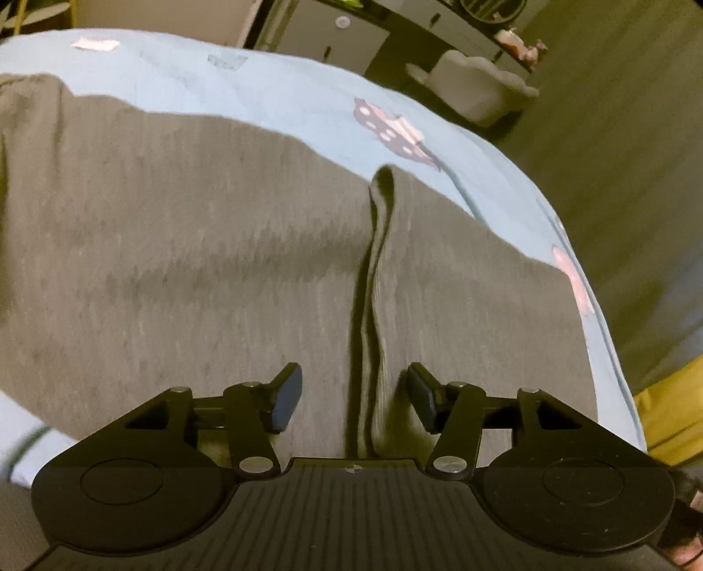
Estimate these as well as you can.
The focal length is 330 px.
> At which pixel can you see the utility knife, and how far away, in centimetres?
This image doesn't seem to have a utility knife in it.
> Identify the one closer to the camera: point column 606, row 92 or point column 248, row 150.
Point column 248, row 150 sits closer.
> Point to the bed, then give the depth in centimetres.
column 281, row 101, 32.0 cm
> How far away from the viewer does point column 238, row 114 sit?
Approximately 26.9 cm.
